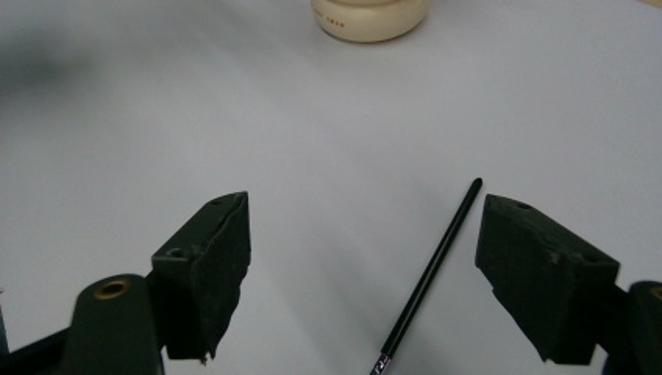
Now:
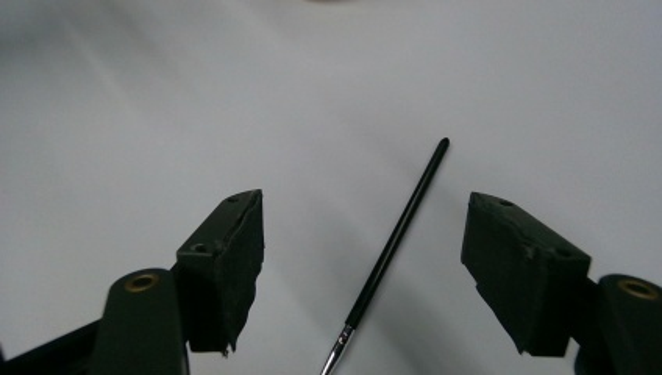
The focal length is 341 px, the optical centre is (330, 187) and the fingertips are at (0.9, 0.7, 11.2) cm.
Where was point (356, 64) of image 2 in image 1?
[391, 105]
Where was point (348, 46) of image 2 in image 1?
[384, 87]
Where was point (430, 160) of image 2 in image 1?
[464, 198]
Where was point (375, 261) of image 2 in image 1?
[409, 296]
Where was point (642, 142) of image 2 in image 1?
out of view
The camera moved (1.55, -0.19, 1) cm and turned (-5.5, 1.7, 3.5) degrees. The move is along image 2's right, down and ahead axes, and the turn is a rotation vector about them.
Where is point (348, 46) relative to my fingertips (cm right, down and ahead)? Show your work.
In image 1: (384, 87)
Lens distortion: small
Without the rotation = (384, 87) rotated by (5.5, -1.7, -3.5) degrees = (368, 48)
Disparity in x = 368 - 348 = 20 px
Pixels from centre = 368 - 330 = 38 px
Depth = (focal length × move right - pixels from centre × move ahead) / disparity = (341 × 1.55 - 38 × 1) / 20 = (528.55 - 38) / 20 = 490.55 / 20 = 24.5 cm
Right of the camera = (x - centre x) × depth / focal length = (348 - 330) × 24.5 / 341 = 1.3 cm
Down from the camera = (y - centre y) × depth / focal length = (46 - 187) × 24.5 / 341 = -10.1 cm
Offset = (right, down, depth) - fingertips = (1.3, -10.1, 24.5) - (0.9, 0.7, 11.2) = (0.4, -10.8, 13.3) cm
Between the fingers? no
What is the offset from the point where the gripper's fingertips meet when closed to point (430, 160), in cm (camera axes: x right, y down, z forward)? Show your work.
In image 1: (464, 198)
Lens distortion: small
Without the rotation = (464, 198) rotated by (5.5, -1.7, -3.5) degrees = (452, 157)
Disparity in x = 452 - 430 = 22 px
Pixels from centre = 452 - 330 = 122 px
Depth = (focal length × move right - pixels from centre × move ahead) / disparity = (341 × 1.55 - 122 × 1) / 22 = (528.55 - 122) / 22 = 406.55 / 22 = 18.5 cm
Right of the camera = (x - centre x) × depth / focal length = (430 - 330) × 18.5 / 341 = 5.4 cm
Down from the camera = (y - centre y) × depth / focal length = (160 - 187) × 18.5 / 341 = -1.5 cm
Offset = (right, down, depth) - fingertips = (5.4, -1.5, 18.5) - (0.9, 0.7, 11.2) = (4.5, -2.2, 7.3) cm
Between the fingers? no
